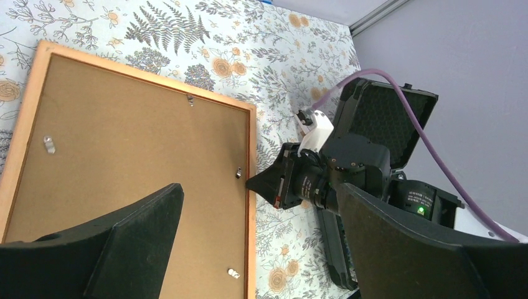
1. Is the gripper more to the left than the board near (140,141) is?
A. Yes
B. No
B.
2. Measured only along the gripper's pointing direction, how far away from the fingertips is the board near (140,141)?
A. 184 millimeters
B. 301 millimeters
A.
